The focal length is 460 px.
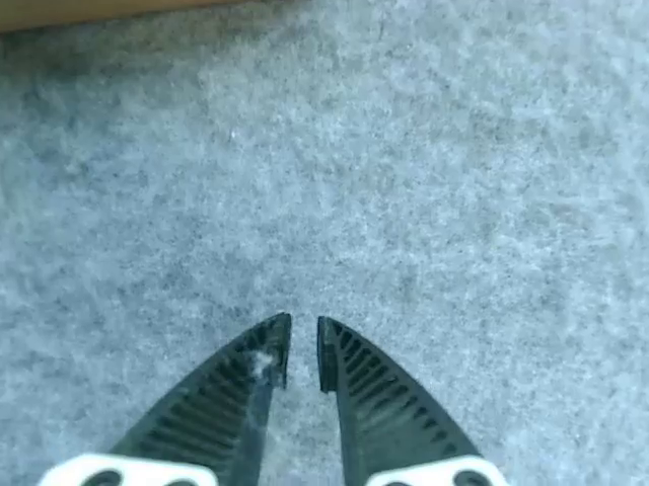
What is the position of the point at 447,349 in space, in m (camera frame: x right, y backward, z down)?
(0.033, -0.137, 0.032)

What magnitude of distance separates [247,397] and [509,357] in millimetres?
83

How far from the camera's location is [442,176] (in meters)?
0.144

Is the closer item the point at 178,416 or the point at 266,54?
the point at 178,416

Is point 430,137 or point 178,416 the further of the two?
point 430,137

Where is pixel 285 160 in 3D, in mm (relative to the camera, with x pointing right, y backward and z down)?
(-16, -141, -26)

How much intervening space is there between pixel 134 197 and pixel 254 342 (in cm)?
6.1

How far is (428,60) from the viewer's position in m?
0.149

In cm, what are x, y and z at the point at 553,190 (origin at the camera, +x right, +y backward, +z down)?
(6.9, -14.6, -1.7)

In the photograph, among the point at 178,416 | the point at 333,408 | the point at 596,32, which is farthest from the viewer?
the point at 596,32

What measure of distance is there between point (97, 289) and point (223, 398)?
6.2 cm

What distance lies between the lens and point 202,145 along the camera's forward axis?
0.457 feet

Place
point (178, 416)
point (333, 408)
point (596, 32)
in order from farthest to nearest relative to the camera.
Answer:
point (596, 32)
point (333, 408)
point (178, 416)

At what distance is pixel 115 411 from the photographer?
128 mm

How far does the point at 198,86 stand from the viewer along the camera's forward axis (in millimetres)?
142

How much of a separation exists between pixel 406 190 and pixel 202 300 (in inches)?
2.75

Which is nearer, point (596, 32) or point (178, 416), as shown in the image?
point (178, 416)

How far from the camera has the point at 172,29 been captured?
144mm

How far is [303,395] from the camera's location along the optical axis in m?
0.132

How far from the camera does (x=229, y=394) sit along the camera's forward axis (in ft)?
0.314

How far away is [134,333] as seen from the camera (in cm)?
13.1

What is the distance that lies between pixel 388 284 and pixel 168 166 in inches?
2.96

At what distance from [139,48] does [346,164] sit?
7.4 cm
